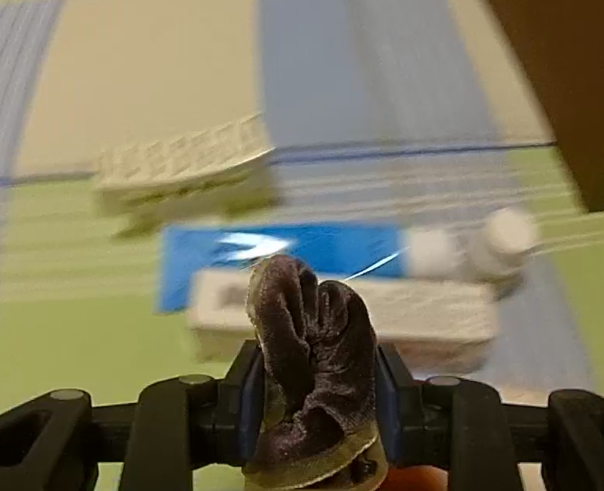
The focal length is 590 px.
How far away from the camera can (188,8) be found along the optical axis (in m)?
0.39

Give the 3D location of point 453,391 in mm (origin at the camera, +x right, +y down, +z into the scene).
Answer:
(27, 27, 102)

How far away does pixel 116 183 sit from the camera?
0.841ft

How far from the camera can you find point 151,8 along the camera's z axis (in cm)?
38.5

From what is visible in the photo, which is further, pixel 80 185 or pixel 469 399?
pixel 80 185

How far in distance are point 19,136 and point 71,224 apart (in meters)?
0.08

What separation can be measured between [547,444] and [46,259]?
259 mm

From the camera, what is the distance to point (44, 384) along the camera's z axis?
248 mm

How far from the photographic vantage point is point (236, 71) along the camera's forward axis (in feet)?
1.17

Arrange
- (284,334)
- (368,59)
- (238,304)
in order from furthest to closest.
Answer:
(368,59) → (238,304) → (284,334)

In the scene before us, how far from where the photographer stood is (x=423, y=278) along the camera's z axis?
27.1 centimetres

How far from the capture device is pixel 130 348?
262mm

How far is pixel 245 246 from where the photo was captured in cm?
28.7

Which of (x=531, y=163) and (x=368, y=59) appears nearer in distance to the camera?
(x=531, y=163)

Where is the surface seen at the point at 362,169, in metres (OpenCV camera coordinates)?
(0.034, -0.043, 0.325)

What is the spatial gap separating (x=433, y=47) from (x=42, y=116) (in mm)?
263

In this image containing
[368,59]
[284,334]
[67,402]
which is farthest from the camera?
[368,59]

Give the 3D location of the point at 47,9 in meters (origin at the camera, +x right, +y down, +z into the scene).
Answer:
(-0.191, -0.172, 0.381)

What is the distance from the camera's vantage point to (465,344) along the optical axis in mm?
237

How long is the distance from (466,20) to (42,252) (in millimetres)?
333

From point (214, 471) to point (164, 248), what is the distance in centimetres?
11.2

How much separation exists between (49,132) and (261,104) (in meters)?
0.13
